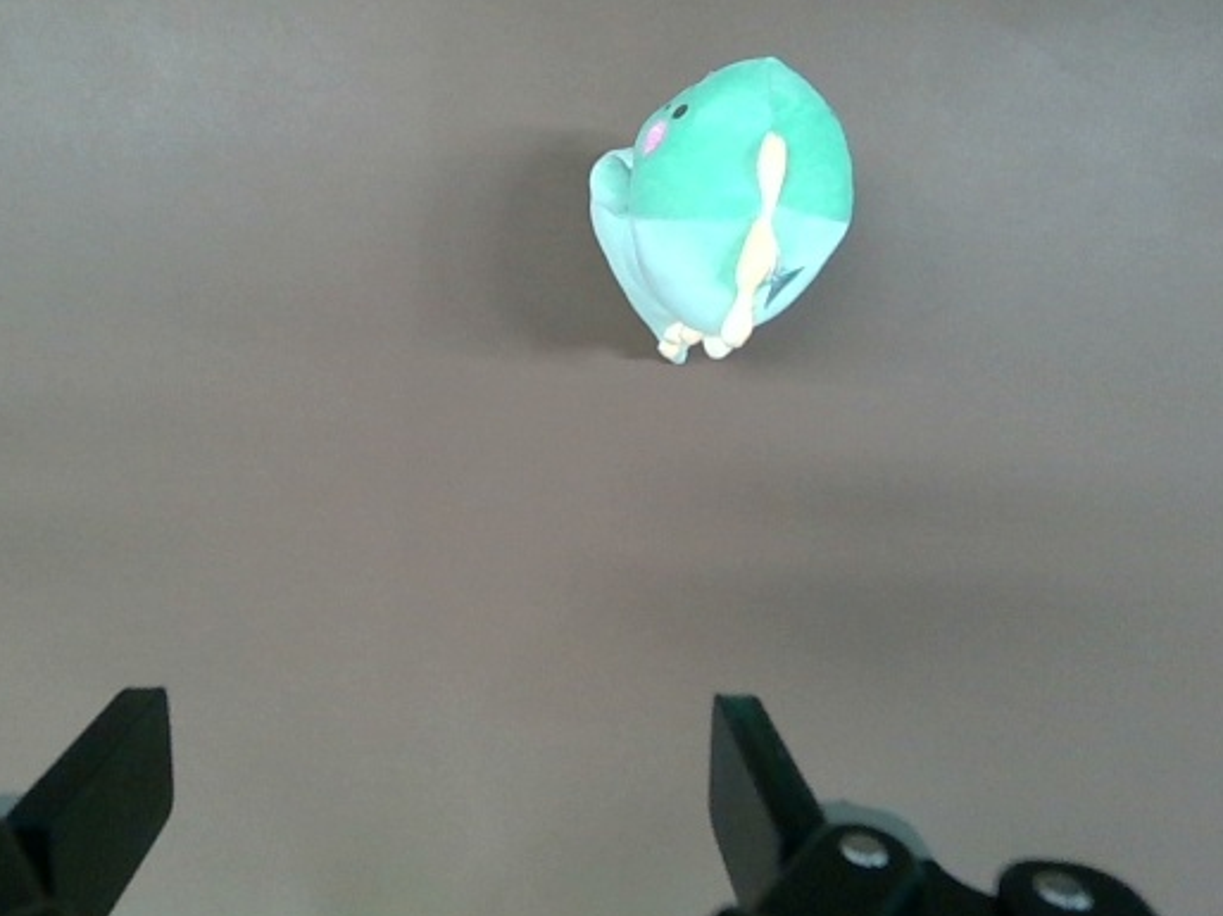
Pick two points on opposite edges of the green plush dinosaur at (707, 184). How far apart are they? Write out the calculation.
True size: about 10.6 cm
Endpoints: (653, 118), (798, 294)
Size in pixels = sqrt((798 - 653)^2 + (294 - 118)^2) = 228 px
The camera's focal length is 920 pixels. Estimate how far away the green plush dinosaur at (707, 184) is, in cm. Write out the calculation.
Distance = focal length * true size / size in pixels = 920 * 10.6 / 228 = 42.8 cm
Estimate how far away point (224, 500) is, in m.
0.611
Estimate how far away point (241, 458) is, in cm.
60.6
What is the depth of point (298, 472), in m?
0.608
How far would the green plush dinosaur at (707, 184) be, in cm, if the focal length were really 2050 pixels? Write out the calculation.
Distance = focal length * true size / size in pixels = 2050 * 10.6 / 228 = 95.3 cm
